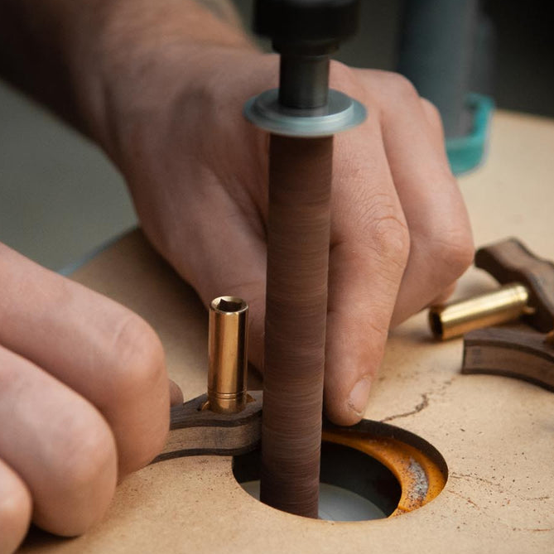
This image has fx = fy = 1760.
Prompt: What's the depth to the sanding drum in centimetres?
Response: 42.3 cm

Prompt: Work out how far the metal washer is from the camera's viewpoint. Answer in centimetres.
Response: 40.3 cm

Prompt: Camera distance of pixel (500, 190) in centimetres?
Response: 62.4 cm

Prompt: Depth to pixel (361, 227), please. Answer in centimetres.
Response: 48.7 cm

